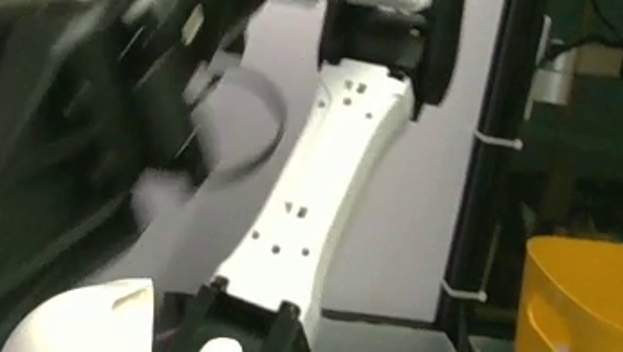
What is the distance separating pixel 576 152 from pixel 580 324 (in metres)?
2.378

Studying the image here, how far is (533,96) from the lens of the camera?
78.4 cm

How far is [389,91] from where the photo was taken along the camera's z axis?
21.50 inches

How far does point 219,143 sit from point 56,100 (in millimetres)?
577

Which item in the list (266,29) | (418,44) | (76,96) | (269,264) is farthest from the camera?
(266,29)

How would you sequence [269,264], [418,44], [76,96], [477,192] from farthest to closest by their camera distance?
[477,192]
[418,44]
[269,264]
[76,96]

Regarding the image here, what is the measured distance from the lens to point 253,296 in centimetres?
46.7

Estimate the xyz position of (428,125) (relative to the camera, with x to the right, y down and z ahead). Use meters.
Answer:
(0.114, -0.052, 0.801)

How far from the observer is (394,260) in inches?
33.03

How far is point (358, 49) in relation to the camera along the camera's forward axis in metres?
0.566

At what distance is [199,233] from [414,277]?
22.8 centimetres

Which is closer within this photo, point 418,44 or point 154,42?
point 154,42

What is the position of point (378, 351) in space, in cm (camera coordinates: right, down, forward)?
(6.0, 16.5, 78.6)

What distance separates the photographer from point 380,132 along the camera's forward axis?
21.13 inches

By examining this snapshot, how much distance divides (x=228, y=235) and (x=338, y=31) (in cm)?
30.0

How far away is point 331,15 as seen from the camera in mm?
575

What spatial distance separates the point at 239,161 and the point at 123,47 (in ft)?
1.884

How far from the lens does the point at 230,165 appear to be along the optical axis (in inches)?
30.66

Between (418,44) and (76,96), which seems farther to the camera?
(418,44)

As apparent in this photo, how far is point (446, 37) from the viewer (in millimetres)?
560

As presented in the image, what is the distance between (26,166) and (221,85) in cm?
57.2

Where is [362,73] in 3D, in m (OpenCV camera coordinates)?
(0.034, -0.073, 0.557)
